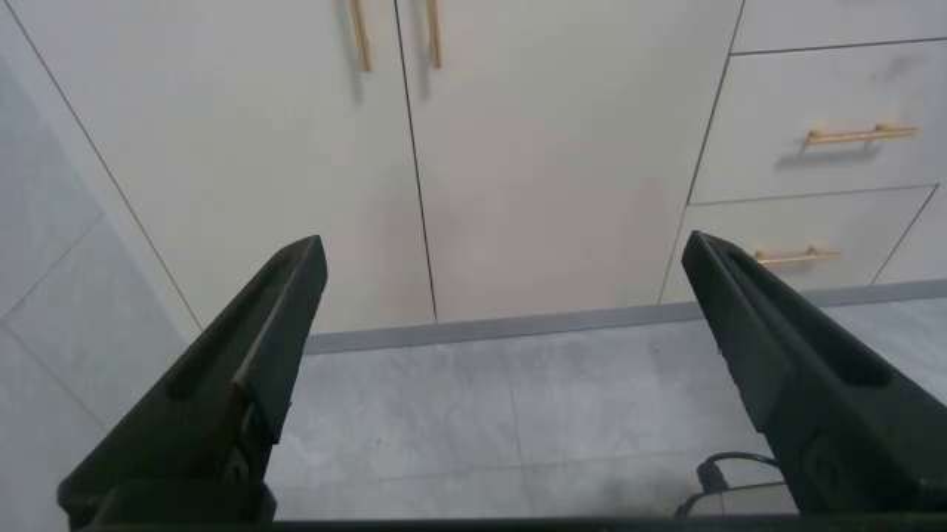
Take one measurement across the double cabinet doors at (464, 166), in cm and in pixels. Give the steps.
Physical size ≈ 81.1 cm
Endpoints: (107, 166), (694, 166)
Apparent size = 694 - 107 = 587 px
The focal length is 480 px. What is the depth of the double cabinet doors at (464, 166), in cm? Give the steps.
Depth = focal length · physical size / apparent size = 480 · 81.1 / 587 = 66.3 cm
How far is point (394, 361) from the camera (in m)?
0.955
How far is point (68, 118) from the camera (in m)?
0.573
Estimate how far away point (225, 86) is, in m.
0.571
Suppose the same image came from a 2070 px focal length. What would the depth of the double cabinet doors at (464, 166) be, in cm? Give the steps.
Depth = focal length · physical size / apparent size = 2070 · 81.1 / 587 = 286.0 cm
